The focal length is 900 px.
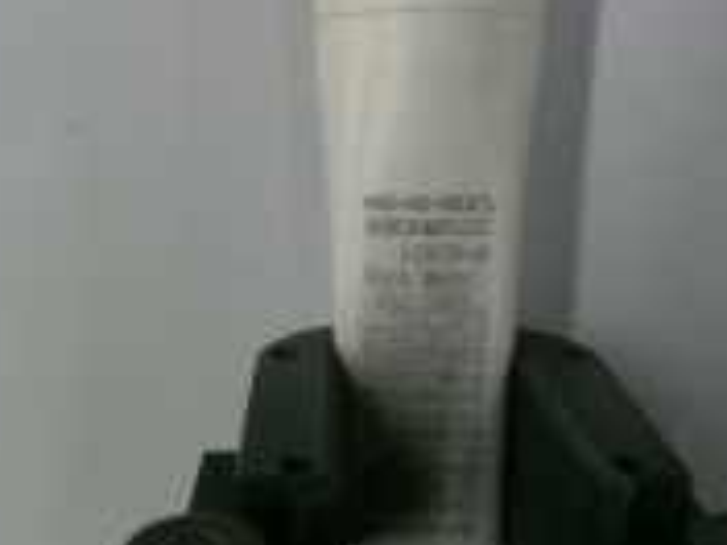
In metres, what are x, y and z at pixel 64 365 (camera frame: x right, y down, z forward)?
(-0.049, 0.015, 0.144)

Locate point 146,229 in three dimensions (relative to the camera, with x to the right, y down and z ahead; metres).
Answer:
(-0.032, -0.006, 0.134)

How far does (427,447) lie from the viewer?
0.09 metres

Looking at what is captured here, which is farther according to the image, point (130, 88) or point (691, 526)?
point (130, 88)

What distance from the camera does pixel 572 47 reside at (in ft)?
0.35

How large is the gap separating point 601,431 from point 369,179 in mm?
32

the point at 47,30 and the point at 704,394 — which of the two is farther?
the point at 47,30

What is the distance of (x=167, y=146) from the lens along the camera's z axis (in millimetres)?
131

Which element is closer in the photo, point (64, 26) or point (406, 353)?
point (406, 353)

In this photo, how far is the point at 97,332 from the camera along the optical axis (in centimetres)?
14.1

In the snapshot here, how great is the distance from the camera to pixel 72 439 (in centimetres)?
14.6

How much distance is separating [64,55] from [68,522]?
7.6 cm

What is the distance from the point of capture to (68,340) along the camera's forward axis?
0.14m

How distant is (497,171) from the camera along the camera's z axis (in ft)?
0.28

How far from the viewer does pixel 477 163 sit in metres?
0.09

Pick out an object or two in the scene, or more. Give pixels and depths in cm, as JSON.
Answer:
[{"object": "white tube", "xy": [423, 158], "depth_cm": 8.6}]

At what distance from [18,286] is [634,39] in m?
0.10

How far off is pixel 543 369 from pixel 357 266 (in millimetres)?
21
